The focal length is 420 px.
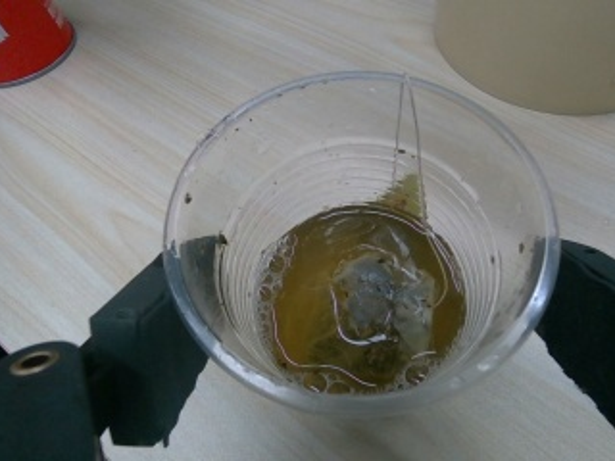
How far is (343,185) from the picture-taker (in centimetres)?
11.6

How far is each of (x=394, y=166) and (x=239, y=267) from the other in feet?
0.157

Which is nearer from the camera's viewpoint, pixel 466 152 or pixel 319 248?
pixel 466 152

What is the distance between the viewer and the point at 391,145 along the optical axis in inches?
4.04

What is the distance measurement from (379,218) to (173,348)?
0.217 feet

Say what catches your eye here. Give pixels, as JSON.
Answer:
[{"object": "tea bag", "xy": [377, 289]}, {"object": "clear plastic cup", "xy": [248, 193]}]

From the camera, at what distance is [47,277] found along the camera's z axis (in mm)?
187

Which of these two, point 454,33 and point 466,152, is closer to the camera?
point 466,152

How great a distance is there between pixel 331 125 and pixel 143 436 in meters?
0.074

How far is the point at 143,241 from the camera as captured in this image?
0.191m

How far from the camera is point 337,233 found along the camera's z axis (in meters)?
0.120

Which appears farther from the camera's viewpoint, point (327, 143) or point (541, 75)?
point (541, 75)

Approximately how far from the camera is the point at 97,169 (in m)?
0.215

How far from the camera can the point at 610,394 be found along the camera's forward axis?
0.226 feet

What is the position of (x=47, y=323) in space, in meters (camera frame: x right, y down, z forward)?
(-0.105, 0.038, 0.176)

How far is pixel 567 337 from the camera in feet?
0.261

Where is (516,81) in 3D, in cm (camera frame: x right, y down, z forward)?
(10.2, -7.3, 19.7)
